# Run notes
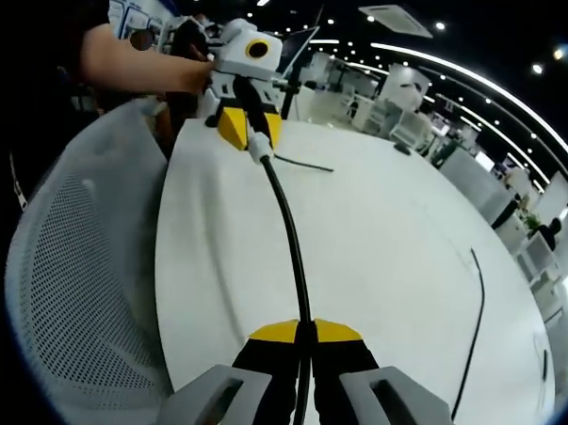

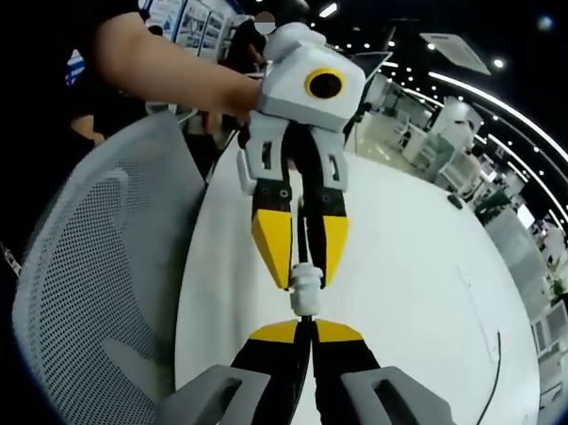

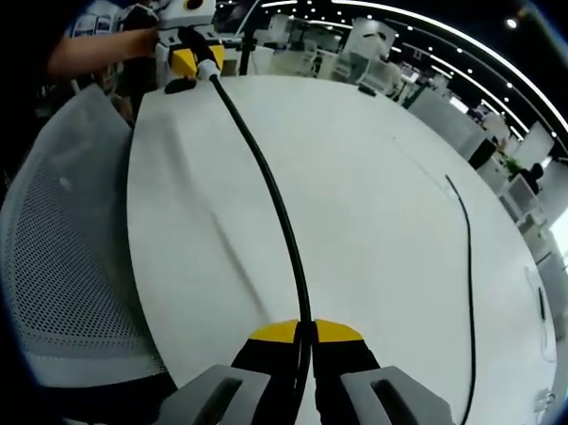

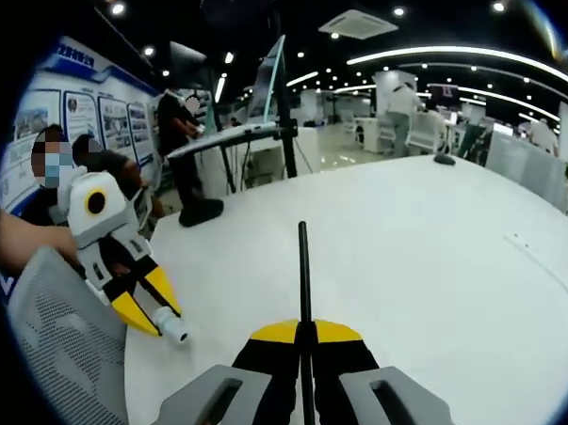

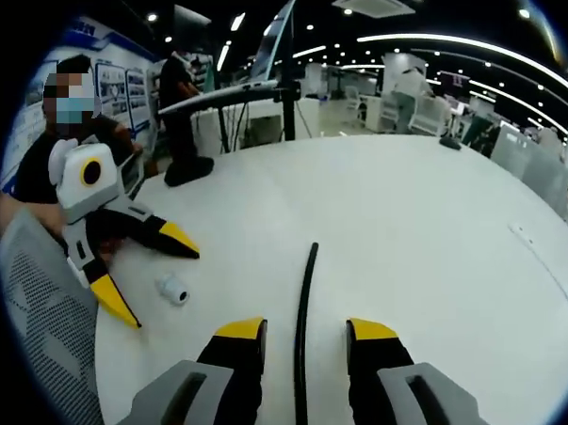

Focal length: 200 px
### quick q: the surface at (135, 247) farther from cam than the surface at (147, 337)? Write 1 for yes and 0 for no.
1

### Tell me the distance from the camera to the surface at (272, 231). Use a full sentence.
The surface at (272, 231) lies at roughly 208mm from the camera.

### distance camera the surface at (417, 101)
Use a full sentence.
By my estimate, the surface at (417, 101) is 2149mm from the camera.

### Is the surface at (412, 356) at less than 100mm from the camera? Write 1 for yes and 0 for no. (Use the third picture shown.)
0

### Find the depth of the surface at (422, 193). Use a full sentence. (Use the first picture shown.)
The camera is separated from the surface at (422, 193) by 531mm.

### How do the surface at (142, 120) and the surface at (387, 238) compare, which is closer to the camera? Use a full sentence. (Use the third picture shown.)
In the comparison between the surface at (142, 120) and the surface at (387, 238), the closer to the camera is the surface at (387, 238).

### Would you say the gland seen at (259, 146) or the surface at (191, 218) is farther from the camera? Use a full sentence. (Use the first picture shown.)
Comparing the surface at (191, 218) and the gland seen at (259, 146), the more distant object is the surface at (191, 218).

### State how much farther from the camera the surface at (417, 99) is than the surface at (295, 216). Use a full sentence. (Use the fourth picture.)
Along the viewing axis, the surface at (417, 99) lies beyond the surface at (295, 216) by 1944mm.

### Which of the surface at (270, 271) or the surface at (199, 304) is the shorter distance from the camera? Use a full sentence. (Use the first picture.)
For the surface at (270, 271) versus the surface at (199, 304), closer to the camera is the surface at (199, 304).

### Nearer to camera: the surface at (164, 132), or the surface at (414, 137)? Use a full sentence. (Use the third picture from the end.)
In the comparison between the surface at (164, 132) and the surface at (414, 137), the closer to the camera is the surface at (164, 132).

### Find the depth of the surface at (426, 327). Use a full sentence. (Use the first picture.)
From the lens, the surface at (426, 327) is about 196mm away.

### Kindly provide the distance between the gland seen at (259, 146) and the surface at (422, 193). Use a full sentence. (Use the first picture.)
distance from the gland seen at (259, 146) to the surface at (422, 193) is roughly 594mm

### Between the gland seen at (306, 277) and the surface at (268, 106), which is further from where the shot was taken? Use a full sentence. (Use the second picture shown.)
Between the gland seen at (306, 277) and the surface at (268, 106), the one that lies farther from the camera is the surface at (268, 106).

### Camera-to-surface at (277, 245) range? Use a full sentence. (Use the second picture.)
The depth of the surface at (277, 245) is 115mm.

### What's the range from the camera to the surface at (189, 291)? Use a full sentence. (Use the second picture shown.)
The depth of the surface at (189, 291) is 202mm.

